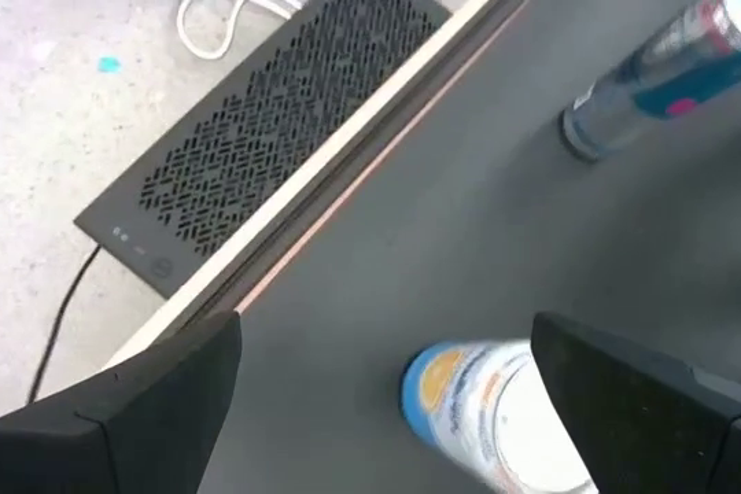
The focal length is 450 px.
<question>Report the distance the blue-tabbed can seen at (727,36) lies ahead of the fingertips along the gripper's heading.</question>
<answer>In the gripper's forward direction, the gap from the tips to the blue-tabbed can seen at (727,36) measures 15.5 cm.</answer>
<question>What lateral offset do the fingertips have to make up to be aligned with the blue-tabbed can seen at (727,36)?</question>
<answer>The lateral offset of the blue-tabbed can seen at (727,36) from the gripper fingertips is 18.0 cm to the right.</answer>
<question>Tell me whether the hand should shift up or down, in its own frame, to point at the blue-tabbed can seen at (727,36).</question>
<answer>For pointing at the blue-tabbed can seen at (727,36), the required vertical shift in the gripper frame is up.</answer>
